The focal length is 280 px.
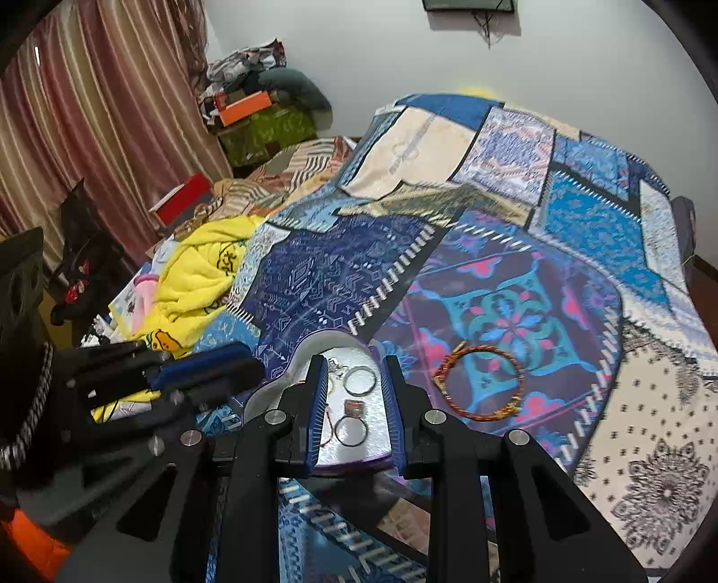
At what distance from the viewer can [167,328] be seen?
394 mm

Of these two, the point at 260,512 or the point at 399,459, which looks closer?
the point at 260,512

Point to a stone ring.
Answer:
(352,424)

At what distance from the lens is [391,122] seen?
1.668 ft

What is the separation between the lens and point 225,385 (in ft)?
0.386

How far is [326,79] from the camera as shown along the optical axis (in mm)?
1237

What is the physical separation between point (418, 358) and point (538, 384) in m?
0.094

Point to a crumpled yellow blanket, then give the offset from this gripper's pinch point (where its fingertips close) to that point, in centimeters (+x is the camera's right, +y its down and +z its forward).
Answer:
(202, 274), offset (-26.1, -7.6, 31.0)

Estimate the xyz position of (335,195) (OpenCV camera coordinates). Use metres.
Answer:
(-0.025, -0.174, 0.453)

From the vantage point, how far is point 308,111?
1.425 meters

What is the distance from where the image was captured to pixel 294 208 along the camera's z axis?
410mm

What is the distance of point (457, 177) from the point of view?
0.440m

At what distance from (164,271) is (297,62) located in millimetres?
1547

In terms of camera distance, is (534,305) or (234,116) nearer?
(534,305)

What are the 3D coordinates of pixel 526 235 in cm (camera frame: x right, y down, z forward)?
(18.4, -6.4, 24.2)

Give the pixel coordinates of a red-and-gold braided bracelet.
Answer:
(479, 380)

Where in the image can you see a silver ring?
[360,380]

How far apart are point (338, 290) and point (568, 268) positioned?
0.222 meters

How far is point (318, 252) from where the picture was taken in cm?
29.0

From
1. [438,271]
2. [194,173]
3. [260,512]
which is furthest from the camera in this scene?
[194,173]

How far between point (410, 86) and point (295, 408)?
1.511m
